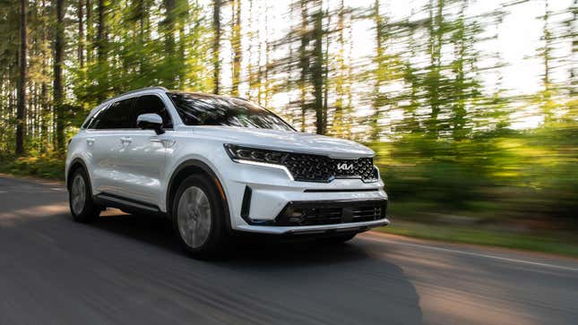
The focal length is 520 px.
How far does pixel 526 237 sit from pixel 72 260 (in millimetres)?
4993

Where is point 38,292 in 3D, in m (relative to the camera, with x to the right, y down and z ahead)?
(-1.78, 0.92, 3.67)

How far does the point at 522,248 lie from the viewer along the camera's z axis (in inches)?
222

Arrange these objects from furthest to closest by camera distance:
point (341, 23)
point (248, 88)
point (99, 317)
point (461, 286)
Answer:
point (248, 88)
point (341, 23)
point (461, 286)
point (99, 317)

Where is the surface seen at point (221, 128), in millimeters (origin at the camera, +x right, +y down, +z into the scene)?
(-633, -321, 4855)

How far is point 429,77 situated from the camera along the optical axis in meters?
8.72

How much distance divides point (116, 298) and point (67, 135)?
1967 cm

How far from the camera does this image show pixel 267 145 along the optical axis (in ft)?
13.9

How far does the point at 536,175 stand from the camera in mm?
6805

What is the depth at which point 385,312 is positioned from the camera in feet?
10.8

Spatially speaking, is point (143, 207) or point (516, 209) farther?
point (516, 209)

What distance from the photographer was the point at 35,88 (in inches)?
1900

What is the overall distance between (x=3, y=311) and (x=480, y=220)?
5788 mm

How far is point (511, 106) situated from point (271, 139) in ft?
16.0

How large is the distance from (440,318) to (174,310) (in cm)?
168

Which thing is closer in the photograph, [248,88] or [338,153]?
[338,153]

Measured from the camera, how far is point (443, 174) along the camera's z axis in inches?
311

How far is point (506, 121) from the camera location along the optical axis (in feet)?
25.5

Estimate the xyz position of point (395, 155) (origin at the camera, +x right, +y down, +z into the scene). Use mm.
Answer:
(1858, -125, 8977)

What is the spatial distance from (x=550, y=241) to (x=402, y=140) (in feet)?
11.4

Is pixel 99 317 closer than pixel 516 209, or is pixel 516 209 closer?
pixel 99 317

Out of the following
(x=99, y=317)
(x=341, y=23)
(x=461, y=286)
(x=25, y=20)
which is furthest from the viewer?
(x=25, y=20)

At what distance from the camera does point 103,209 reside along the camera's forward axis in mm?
6883
